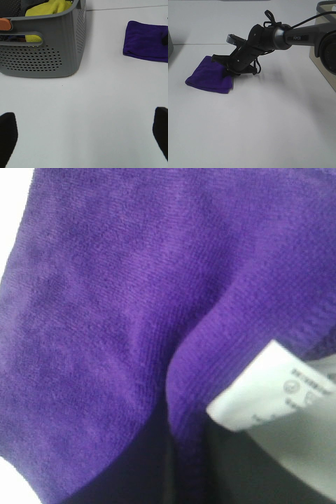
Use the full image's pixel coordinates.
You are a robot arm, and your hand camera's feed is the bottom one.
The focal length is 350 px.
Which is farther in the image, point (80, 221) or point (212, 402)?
point (80, 221)

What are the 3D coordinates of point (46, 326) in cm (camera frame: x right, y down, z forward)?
(-5.2, -0.4, 15.5)

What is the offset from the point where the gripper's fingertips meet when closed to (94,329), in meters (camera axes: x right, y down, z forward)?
(-0.035, -0.030, 0.020)

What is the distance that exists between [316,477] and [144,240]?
100 mm

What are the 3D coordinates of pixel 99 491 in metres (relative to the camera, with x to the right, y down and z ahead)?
(-0.012, 0.028, 0.065)

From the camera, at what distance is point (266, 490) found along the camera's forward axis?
6.4 cm

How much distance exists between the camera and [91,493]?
64mm

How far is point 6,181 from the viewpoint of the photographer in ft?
0.628

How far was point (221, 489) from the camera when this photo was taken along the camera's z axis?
0.068m

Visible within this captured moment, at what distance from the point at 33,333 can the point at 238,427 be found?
0.107 m

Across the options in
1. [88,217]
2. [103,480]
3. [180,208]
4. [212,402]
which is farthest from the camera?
[88,217]

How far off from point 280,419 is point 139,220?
89mm

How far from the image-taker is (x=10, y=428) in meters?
0.166

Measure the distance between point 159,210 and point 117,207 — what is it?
21mm

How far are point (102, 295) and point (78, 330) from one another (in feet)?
0.060

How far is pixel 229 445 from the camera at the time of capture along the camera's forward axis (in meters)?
0.082

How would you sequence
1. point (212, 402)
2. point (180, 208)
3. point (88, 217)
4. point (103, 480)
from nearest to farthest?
point (103, 480) < point (212, 402) < point (180, 208) < point (88, 217)

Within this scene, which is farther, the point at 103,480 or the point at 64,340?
the point at 64,340

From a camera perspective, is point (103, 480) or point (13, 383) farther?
point (13, 383)

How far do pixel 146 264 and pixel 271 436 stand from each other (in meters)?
0.074

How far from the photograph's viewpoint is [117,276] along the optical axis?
0.137 meters

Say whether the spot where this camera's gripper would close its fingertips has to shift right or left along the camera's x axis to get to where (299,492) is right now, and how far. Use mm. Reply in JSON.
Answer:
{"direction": "right", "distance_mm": 18}

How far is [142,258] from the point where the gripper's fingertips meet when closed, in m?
0.059

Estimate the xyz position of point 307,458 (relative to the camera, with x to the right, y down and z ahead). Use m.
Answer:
(0.044, 0.038, 0.110)

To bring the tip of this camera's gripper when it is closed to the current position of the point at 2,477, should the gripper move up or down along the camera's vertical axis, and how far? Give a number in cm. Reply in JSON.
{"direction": "down", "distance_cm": 4.8}

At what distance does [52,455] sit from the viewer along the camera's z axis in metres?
0.151

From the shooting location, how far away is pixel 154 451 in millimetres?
80
